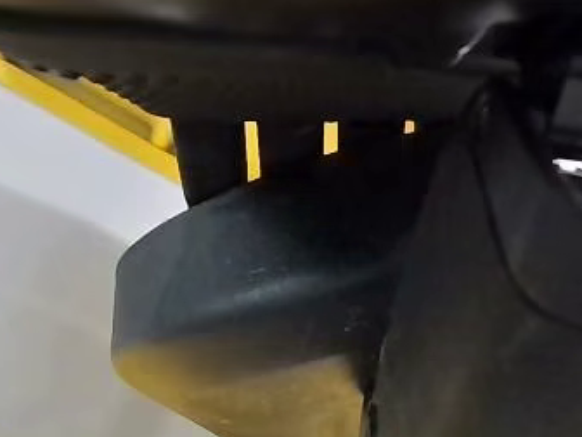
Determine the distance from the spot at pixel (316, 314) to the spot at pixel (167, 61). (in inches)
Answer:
Measured in 3D, the distance from the spot at pixel (316, 314) to the spot at pixel (167, 61) is 1.9 inches.
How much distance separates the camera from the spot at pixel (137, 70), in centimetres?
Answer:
The spot at pixel (137, 70) sits 6.6 centimetres from the camera.
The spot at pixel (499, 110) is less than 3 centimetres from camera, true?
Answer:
No
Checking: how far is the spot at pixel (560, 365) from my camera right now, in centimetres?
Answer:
The range from the camera to the spot at pixel (560, 365) is 6.1 centimetres.
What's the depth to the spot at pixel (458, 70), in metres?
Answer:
Measured from the camera, the spot at pixel (458, 70) is 0.065 metres away.
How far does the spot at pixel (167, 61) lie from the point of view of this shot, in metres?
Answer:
The camera sees the spot at pixel (167, 61) at a depth of 0.064 metres.
